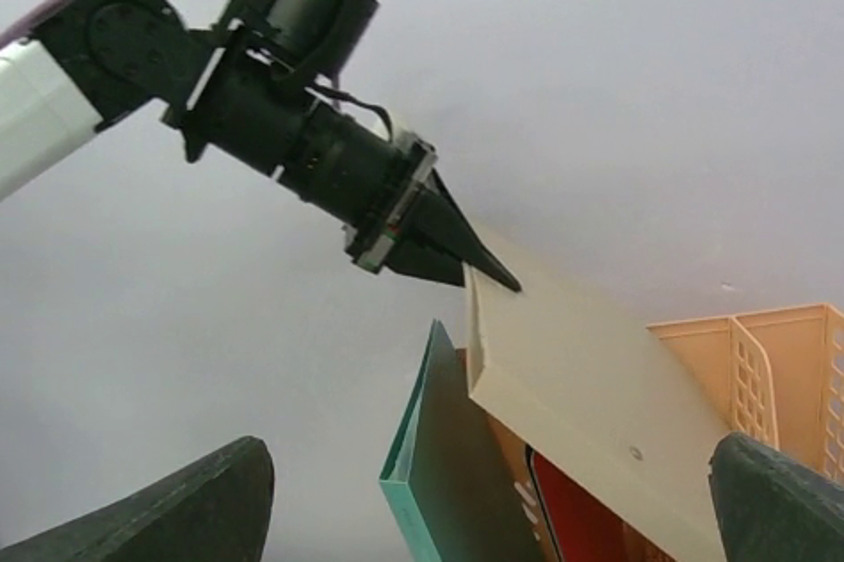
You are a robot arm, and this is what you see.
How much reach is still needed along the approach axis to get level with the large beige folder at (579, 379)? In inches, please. 6.7in
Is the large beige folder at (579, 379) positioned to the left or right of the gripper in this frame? right
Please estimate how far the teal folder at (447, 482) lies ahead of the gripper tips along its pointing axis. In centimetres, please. 16.4cm
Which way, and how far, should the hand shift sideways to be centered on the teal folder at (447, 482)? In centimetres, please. 2.9cm left
